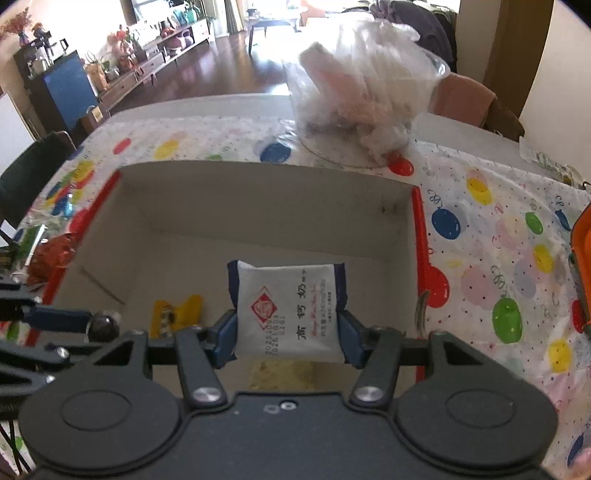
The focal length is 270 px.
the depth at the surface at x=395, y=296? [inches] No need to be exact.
8 inches
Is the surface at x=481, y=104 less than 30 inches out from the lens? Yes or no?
yes
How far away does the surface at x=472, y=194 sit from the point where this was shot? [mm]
319 millimetres
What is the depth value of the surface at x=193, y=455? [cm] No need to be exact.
4 centimetres
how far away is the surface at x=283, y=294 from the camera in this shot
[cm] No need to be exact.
14 centimetres
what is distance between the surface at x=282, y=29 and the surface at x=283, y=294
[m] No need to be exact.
3.76 metres
